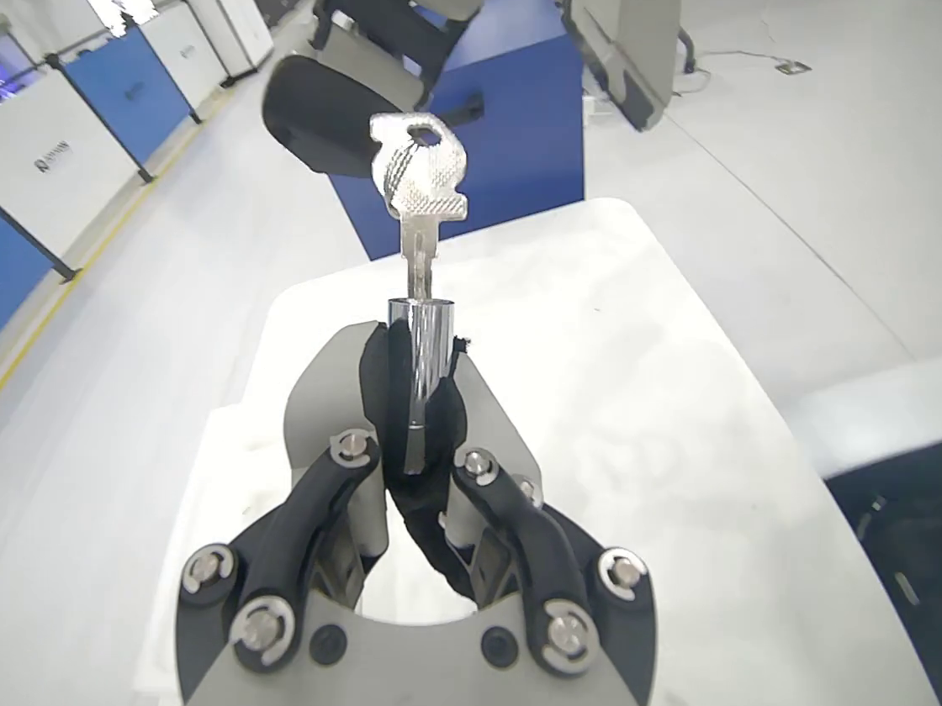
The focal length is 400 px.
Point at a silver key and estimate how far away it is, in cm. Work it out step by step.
Location: (416, 178)
Edges: (417, 114), (424, 299)
Apparent size = sqrt((424 - 417)^2 + (299 - 114)^2) = 185 px
True size: about 4.9 cm
Depth = focal length * true size / apparent size = 400 * 4.9 / 185 = 10.6 cm
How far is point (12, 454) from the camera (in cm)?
175.1
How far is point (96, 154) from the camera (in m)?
3.221
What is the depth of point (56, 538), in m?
1.353
